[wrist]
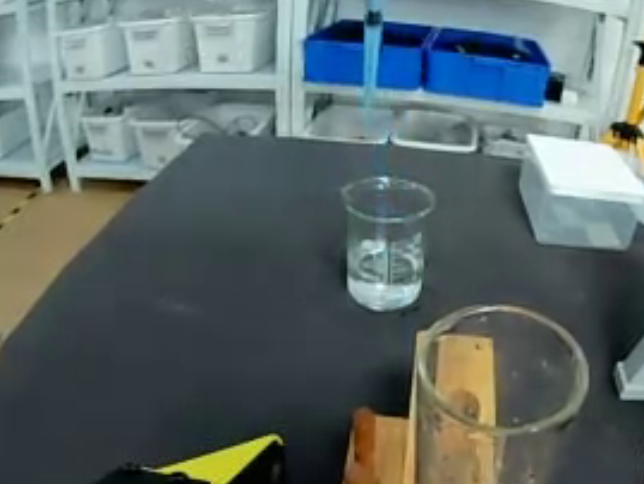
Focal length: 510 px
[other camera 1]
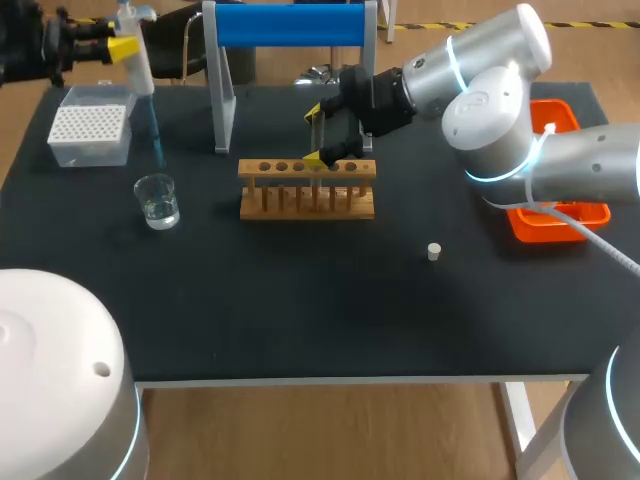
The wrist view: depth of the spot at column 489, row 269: 0.42 meters
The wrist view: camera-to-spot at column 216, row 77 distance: 1.87 meters
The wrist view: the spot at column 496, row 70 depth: 1.52 meters
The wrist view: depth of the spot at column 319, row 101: 2.08 meters
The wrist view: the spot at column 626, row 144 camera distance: 1.42 meters
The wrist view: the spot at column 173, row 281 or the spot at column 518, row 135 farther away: The spot at column 518, row 135
